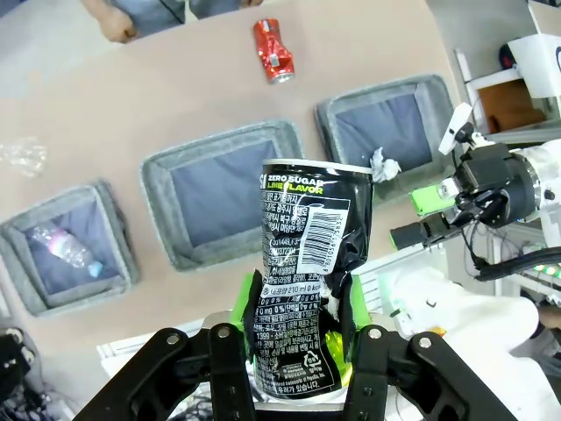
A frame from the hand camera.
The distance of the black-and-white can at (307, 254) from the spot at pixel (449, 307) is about 673 mm.
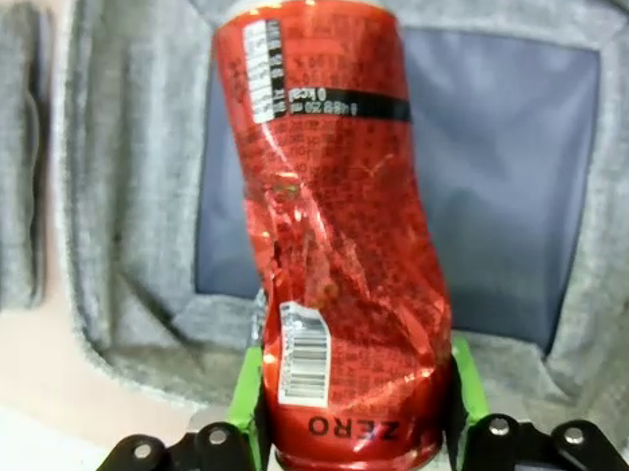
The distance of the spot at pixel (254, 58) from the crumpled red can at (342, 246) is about 50 mm.
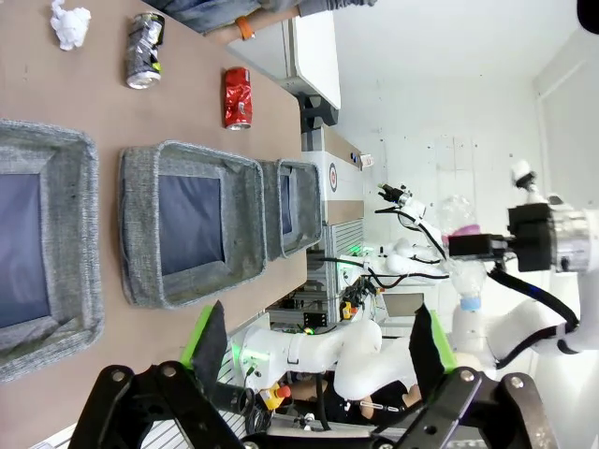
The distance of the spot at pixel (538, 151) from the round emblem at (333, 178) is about 2464 mm.
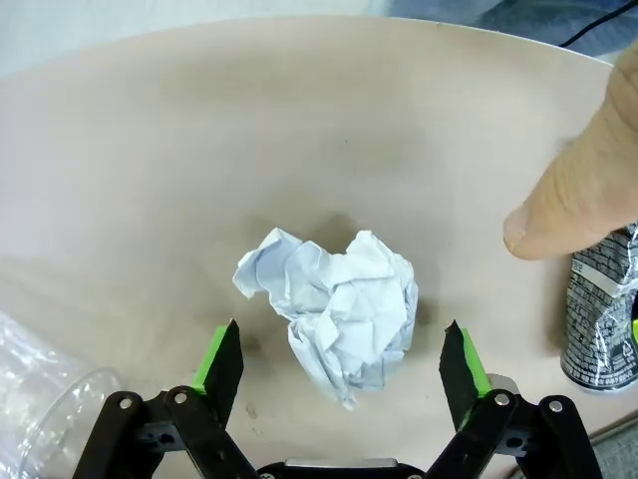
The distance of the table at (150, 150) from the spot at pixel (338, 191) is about 75 mm.
